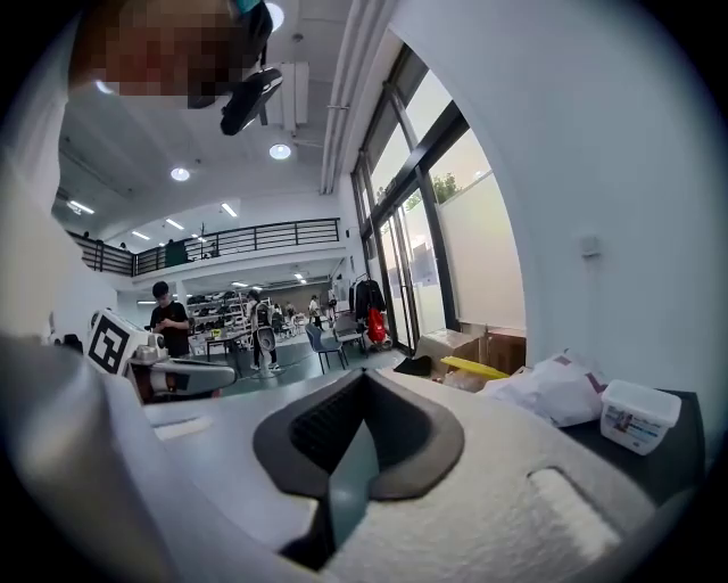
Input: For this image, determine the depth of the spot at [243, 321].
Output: 4.25 m.
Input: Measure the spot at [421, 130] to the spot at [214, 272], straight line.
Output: 5.68 m.
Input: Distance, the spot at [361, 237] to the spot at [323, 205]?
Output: 2.03 m.
